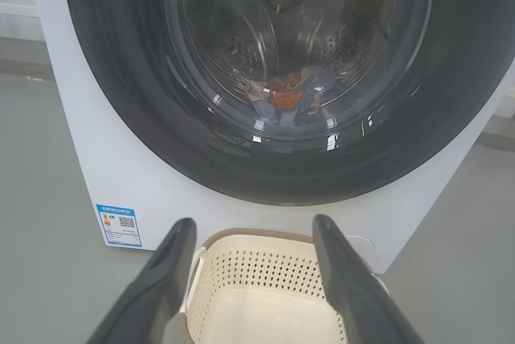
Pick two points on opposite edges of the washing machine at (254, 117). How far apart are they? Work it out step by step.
Physical span ~ 58.6 cm
Edge pixels: (66, 117), (488, 117)
Span in the image = 488 - 66 = 422 px
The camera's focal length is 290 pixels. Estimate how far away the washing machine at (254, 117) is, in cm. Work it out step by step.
Depth = focal length * physical span / span in the image = 290 * 58.6 / 422 = 40.3 cm
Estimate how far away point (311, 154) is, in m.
0.41
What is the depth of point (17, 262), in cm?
53.6
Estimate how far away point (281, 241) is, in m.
0.52
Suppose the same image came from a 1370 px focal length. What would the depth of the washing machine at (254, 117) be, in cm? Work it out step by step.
Depth = focal length * physical span / span in the image = 1370 * 58.6 / 422 = 190.2 cm
